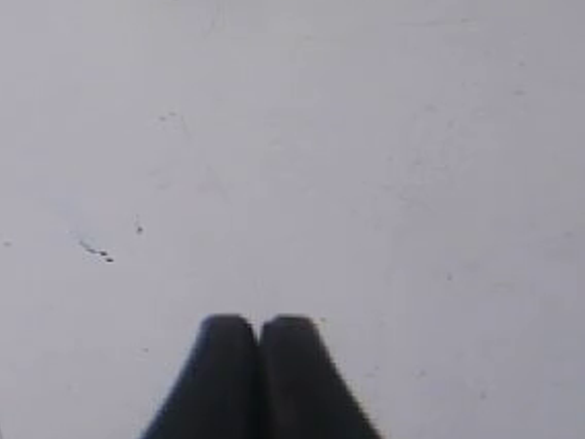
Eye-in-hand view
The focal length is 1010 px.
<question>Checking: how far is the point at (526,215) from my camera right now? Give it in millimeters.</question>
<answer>It's about 352 millimeters away.</answer>
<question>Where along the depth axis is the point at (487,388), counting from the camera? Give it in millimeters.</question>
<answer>It's about 299 millimeters away.</answer>
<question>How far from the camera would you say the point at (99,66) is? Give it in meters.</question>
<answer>It's roughly 0.402 meters from the lens.</answer>
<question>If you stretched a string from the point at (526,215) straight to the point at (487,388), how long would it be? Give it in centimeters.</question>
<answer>It comes to 7.6 centimeters.</answer>
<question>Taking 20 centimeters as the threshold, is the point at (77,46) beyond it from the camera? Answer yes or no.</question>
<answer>yes</answer>
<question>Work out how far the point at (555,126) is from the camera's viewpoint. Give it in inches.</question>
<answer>It's roughly 15.3 inches from the lens.</answer>
